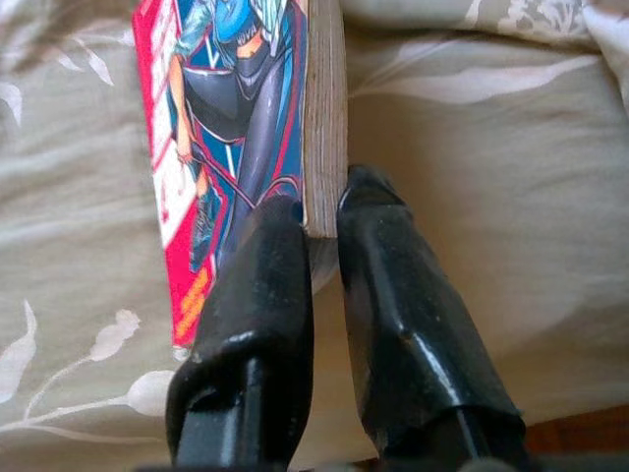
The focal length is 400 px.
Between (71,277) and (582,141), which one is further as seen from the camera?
(71,277)

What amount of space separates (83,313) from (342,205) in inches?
7.21

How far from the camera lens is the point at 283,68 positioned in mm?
116

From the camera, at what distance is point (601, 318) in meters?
0.170

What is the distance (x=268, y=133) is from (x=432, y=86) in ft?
0.356

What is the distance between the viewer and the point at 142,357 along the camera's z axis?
7.77 inches

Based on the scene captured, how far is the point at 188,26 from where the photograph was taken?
194 millimetres

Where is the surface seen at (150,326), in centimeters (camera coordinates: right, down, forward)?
(-8.2, 4.9, 19.9)

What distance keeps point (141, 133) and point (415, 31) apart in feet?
0.523

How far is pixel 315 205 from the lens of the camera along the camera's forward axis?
8.5 cm

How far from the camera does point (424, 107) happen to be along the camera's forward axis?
0.192m

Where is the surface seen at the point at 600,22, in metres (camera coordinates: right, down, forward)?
(0.127, -0.091, 0.168)

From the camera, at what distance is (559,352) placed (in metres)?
0.176

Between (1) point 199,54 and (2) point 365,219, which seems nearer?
(2) point 365,219

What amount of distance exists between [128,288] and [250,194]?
0.111 m

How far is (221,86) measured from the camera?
0.160 metres

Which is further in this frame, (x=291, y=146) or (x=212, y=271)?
(x=212, y=271)

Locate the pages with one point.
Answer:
(324,109)
